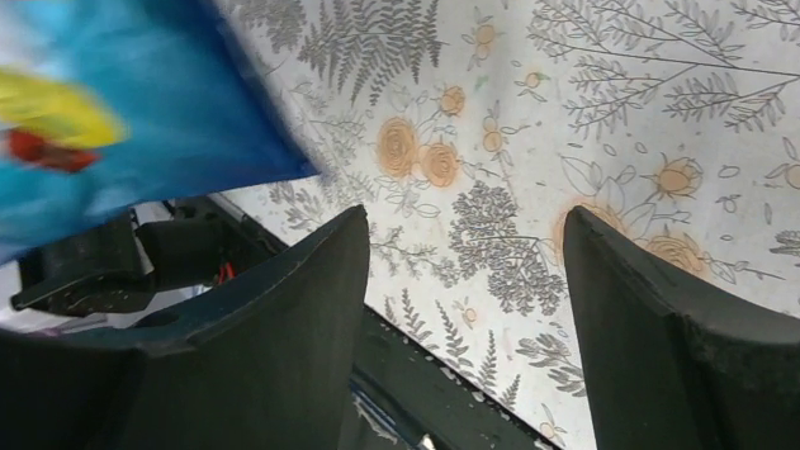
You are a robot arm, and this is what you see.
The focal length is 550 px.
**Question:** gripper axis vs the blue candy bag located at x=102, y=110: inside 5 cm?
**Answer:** No.

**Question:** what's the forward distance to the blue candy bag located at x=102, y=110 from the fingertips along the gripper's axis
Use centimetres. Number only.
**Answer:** 3.5

